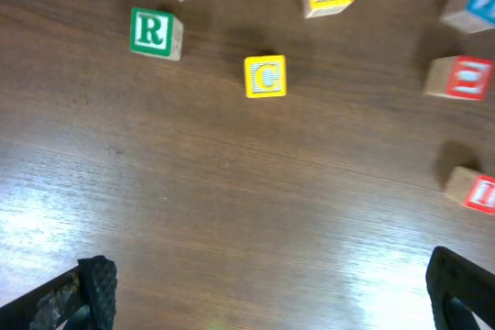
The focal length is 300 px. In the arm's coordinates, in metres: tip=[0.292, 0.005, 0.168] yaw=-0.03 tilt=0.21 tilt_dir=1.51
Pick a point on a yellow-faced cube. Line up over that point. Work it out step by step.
Yellow-faced cube: pixel (265, 68)
Where the gripper would land: (260, 153)
Error right in the image ≈ 0.003 m
Error up in the image ≈ 0.071 m
Image right, in the arm's axes = (cos(yaw), sin(yaw)) = (cos(-0.03), sin(-0.03)) = (1.000, -0.030)
Image up, in the arm's axes = (-sin(yaw), cos(yaw)) = (0.030, 1.000)
Move = error right × image right + error up × image up = 0.003 × (1.000, -0.030) + 0.071 × (0.030, 1.000) = (0.005, 0.071) m
New position = tip + move = (0.292, 0.005) + (0.005, 0.071) = (0.297, 0.076) m
Distance to move = √(0.005² + 0.071²) = 0.071 m
Lined up already (within 0.02 m)? 0.071 ≥ 0.02, so no
